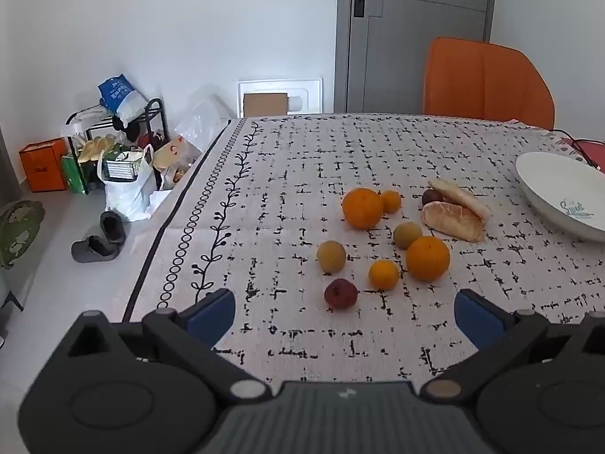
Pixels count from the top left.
1. How much is the width of the dark fruit seen at <341, 294>?
2.4 cm.
2. Give your best guess for how wide the tan round fruit seen at <331, 253> is.
2.5 cm.
3. Need the closer of the white bowl and the dark fruit seen at <341, 294> to the camera.
The dark fruit.
